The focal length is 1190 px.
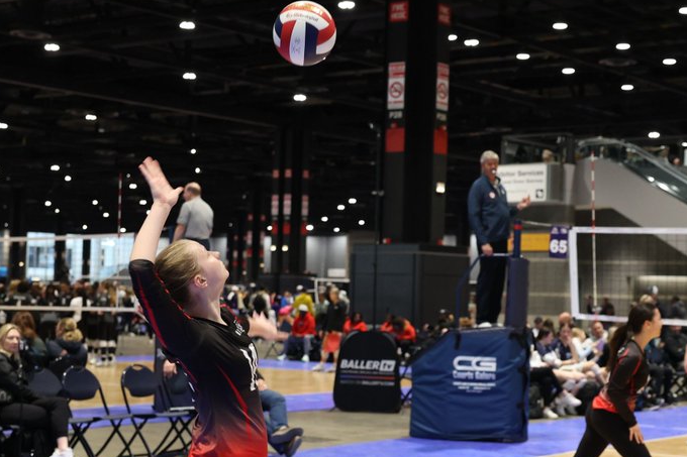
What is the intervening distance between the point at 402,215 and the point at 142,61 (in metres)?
17.1

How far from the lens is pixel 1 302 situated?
74.6 ft

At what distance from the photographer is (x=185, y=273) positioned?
360 cm

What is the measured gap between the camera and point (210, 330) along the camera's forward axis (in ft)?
11.8

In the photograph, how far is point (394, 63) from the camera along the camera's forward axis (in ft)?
53.6

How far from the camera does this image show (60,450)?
30.6 ft

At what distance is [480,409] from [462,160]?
116 feet

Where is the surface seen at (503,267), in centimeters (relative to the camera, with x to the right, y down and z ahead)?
(170, 42, 1257)

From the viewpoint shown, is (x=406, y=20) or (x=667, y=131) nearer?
(x=406, y=20)

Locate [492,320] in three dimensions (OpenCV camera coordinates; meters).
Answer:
(1.64, 1.01, 13.00)

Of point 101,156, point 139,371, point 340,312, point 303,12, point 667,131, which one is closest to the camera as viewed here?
point 303,12

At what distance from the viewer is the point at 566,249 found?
17.8m

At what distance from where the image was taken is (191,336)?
354 cm

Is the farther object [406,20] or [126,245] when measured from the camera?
[126,245]

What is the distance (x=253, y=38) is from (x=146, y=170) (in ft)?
89.1

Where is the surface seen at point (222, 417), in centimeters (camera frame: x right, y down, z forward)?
(-36, 57, 360)

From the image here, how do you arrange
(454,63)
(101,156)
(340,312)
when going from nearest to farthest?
(340,312) → (454,63) → (101,156)

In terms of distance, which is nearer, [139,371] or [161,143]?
[139,371]

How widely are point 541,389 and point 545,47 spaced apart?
14.1 m

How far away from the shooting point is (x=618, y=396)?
730 centimetres

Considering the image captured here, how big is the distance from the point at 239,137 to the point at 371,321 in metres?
26.3

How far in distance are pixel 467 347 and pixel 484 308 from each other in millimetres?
680

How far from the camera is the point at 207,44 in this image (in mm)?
31812
